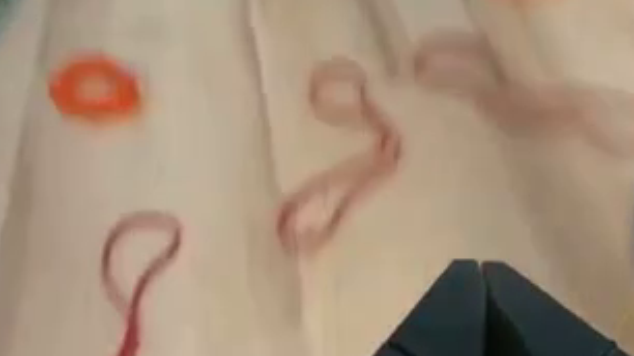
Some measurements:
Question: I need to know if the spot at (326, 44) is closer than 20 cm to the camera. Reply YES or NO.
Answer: NO

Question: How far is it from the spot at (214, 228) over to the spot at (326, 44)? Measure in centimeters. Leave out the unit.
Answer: 14.8

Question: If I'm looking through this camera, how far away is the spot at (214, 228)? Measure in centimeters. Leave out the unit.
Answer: 33.7

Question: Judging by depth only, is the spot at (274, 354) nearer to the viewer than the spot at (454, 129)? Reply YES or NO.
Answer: YES

